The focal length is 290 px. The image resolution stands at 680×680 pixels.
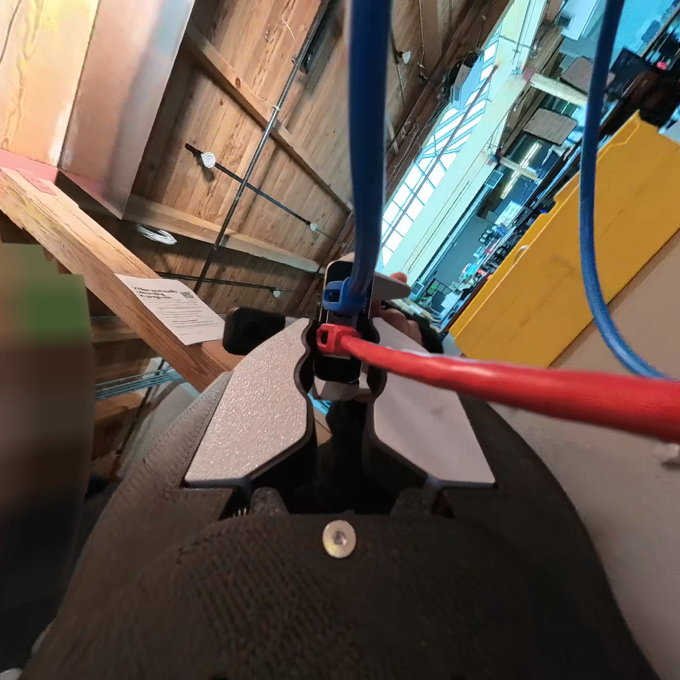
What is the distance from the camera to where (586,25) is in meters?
4.397

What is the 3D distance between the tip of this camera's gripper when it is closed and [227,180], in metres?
3.533

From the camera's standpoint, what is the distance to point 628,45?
4.061 metres

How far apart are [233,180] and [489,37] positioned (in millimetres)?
4757

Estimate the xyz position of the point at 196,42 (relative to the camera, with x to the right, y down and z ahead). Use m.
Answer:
(-0.956, -1.974, 1.894)

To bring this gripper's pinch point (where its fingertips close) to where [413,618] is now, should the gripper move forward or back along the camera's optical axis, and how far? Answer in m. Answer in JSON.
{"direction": "back", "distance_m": 0.103}

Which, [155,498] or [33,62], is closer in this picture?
[155,498]

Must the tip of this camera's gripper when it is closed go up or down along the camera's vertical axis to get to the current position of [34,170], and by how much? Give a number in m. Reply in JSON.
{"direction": "up", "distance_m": 0.844}

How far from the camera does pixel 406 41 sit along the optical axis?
12.817 ft

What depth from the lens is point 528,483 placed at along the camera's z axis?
63 millimetres

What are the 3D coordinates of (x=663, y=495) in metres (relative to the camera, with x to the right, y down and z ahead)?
(0.154, 0.074, 0.136)

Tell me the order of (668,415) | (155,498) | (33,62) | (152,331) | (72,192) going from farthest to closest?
(72,192)
(33,62)
(152,331)
(155,498)
(668,415)

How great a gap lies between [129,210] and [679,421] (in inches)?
111.72

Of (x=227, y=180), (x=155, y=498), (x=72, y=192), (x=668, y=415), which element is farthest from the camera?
(x=227, y=180)

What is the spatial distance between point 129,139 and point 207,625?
6.212 ft

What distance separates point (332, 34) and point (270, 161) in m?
1.351

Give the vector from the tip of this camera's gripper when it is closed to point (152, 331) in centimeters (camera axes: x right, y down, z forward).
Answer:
(-72.6, -2.5, 95.7)

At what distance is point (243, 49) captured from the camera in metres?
2.379

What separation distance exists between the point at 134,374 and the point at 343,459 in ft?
14.086

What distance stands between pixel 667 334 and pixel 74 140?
2.246 m

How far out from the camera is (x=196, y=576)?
4.5 centimetres

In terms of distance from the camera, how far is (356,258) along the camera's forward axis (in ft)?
0.278

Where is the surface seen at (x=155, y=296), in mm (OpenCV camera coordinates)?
(-719, -169, 1111)

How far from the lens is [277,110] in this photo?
8.072 ft

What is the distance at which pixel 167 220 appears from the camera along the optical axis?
2474mm

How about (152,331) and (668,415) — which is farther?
(152,331)

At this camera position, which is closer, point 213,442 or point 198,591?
point 198,591
